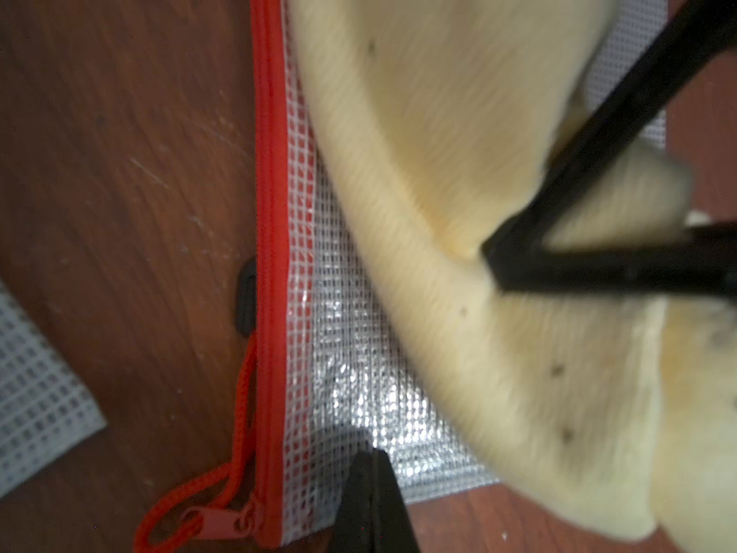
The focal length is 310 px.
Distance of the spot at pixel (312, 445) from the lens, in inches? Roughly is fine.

About 3 inches.

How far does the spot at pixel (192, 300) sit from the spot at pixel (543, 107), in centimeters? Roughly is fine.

About 9 centimeters.

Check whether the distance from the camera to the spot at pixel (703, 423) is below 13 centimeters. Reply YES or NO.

YES.

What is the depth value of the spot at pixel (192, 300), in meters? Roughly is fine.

About 0.08 meters.

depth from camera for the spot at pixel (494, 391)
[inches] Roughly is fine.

About 3 inches.

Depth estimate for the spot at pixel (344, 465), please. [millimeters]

About 90 millimeters.

